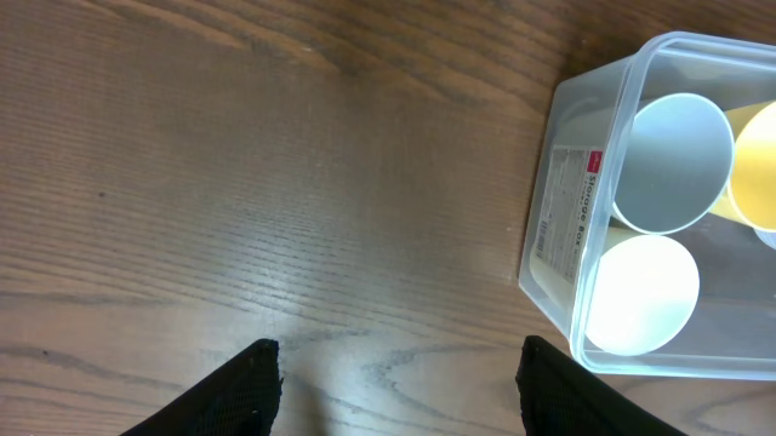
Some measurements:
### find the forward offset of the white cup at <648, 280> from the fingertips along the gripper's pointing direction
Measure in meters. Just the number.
0.118

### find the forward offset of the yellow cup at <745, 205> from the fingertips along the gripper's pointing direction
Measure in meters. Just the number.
0.139

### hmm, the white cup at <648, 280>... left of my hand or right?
right

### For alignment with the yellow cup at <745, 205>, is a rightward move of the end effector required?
Yep

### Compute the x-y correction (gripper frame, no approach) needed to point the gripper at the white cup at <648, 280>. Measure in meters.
right: 0.150; down: 0.060

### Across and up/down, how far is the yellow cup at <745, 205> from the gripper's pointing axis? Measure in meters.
right: 0.208; down: 0.021

